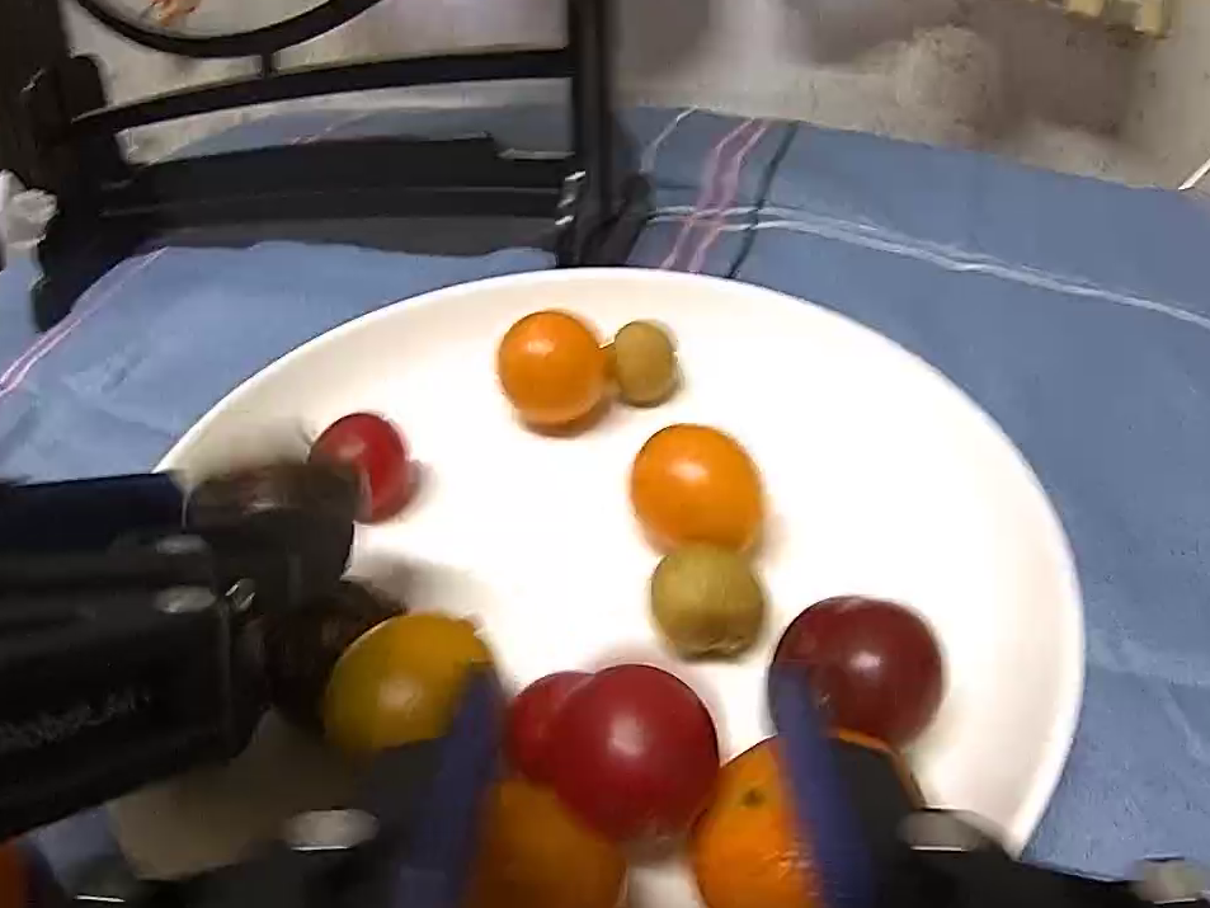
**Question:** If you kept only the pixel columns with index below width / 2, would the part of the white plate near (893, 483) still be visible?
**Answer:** no

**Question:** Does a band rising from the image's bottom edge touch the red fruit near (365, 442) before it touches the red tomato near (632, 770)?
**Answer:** no

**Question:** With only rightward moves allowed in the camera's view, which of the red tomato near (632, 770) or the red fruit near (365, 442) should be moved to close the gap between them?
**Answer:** the red fruit

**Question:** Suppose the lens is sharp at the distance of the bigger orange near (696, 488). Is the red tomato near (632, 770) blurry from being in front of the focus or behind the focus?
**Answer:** in front of the focus

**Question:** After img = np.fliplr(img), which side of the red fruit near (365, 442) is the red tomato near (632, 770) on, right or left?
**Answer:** left

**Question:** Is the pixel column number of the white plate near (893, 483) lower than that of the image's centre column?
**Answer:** no

